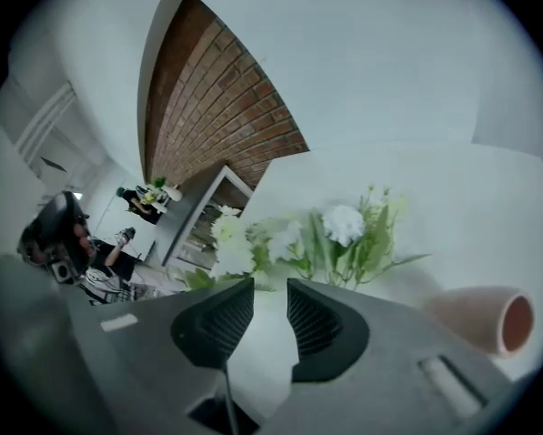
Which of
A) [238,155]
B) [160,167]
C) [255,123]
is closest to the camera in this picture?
[255,123]

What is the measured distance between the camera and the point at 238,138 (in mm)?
670

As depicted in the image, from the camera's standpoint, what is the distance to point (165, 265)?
2.213ft

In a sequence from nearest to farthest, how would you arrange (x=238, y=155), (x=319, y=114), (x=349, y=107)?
(x=349, y=107) → (x=319, y=114) → (x=238, y=155)

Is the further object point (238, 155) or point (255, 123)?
point (238, 155)

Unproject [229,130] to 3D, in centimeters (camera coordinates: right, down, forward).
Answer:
(-22.2, -45.9, 63.4)

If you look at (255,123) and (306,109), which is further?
(255,123)

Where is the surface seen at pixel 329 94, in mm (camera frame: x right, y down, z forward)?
(116, -243, 203)

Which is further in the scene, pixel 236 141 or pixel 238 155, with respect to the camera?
pixel 238 155

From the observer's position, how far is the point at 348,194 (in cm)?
24.9

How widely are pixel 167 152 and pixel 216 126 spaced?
89.9cm

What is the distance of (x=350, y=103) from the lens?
0.199m

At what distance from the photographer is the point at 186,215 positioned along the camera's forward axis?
79.1 centimetres

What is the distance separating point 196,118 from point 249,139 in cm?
35.8

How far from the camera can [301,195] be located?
0.312 meters

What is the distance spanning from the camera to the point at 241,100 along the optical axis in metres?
0.457

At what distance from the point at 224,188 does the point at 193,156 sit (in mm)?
388

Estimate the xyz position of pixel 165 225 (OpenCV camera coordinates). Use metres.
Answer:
(-0.923, 0.072, 1.031)

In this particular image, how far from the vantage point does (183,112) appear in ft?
1.959

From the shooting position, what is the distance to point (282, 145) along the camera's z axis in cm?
60.7

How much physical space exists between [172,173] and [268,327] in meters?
2.152

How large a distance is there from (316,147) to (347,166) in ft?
0.366

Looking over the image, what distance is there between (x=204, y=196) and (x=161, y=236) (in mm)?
589
